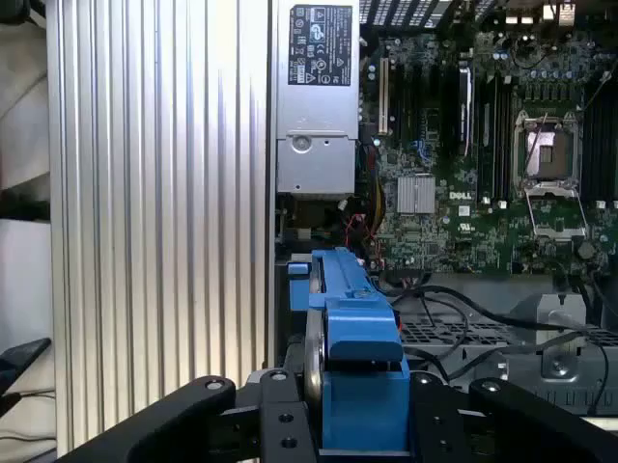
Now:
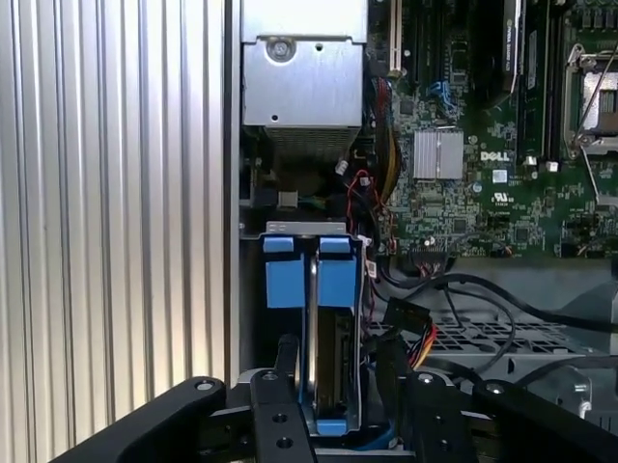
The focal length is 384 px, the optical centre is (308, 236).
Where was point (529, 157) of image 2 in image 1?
[485, 198]
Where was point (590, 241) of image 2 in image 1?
[534, 261]
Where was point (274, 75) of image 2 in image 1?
[297, 159]
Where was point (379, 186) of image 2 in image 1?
[370, 222]
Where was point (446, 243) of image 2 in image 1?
[423, 262]
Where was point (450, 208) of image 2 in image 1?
[426, 235]
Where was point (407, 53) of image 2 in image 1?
[392, 118]
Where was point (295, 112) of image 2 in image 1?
[311, 183]
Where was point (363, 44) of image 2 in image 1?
[355, 139]
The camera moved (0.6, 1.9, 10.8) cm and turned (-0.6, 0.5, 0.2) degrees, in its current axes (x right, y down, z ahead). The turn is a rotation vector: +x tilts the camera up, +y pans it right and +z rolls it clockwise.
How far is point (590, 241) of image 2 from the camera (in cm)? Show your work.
Match in image 1: (534, 261)
Lens distortion: small
Without the rotation = (534, 261) rotated by (0.6, -0.5, -0.2) degrees = (529, 256)
Shift in x = 529 − 590 = -61 px
Pixels from centre = 529 − 308 = 221 px
Depth = (focal length × move right − pixels from centre × move ahead) / shift = (384 × 0.6 − 221 × 10.8) / (-61) = (230.4 − 2386.8) / (-61) = -2156.4 / (-61) = 35.4 cm
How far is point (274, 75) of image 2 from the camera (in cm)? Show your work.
Match in image 1: (297, 159)
Lens distortion: small
Without the rotation = (297, 159) rotated by (0.6, -0.5, -0.2) degrees = (293, 155)
Shift in y = 155 − 75 = 80 px
Pixels from centre = 155 − 236 = -81 px
Depth = (focal length × move down − pixels from centre × move ahead) / shift = (384 × 1.9 − (-81) × 10.8) / 80 = (729.6 − (-874.8)) / 80 = 1604.4 / 80 = 20.1 cm
